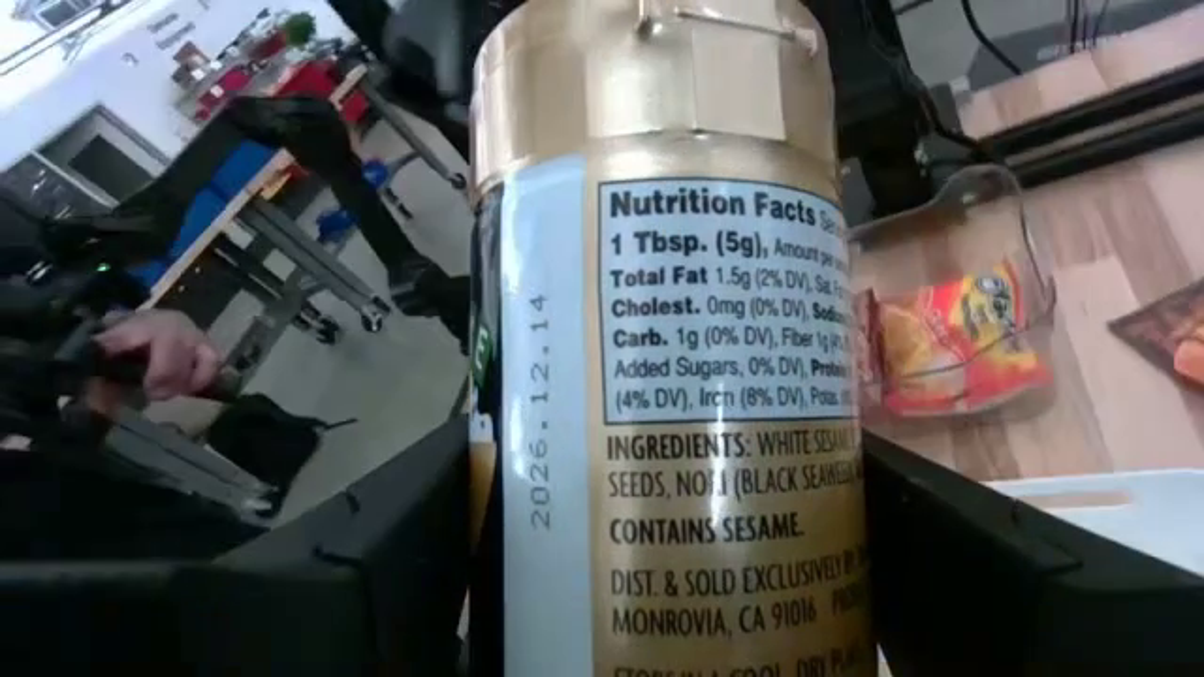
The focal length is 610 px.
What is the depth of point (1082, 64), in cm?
60.0
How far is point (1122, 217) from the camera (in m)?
0.487
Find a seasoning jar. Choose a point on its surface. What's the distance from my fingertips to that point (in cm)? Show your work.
Where the fingertips would meet: pixel (661, 445), depth ≈ 10.9 cm
Seasoning jar: pixel (648, 377), depth ≈ 7.0 cm
Forward = object depth − fingertip depth = 7.0 − 10.9 = -3.9 cm
Right of the fingertips ≈ -0.5 cm
Down from the fingertips ≈ -1.4 cm
Total distance = √(forward² + right² + down²) = √((-3.9)² + (-0.5)² + (-1.4)²) = 4.2 cm
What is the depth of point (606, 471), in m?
0.070
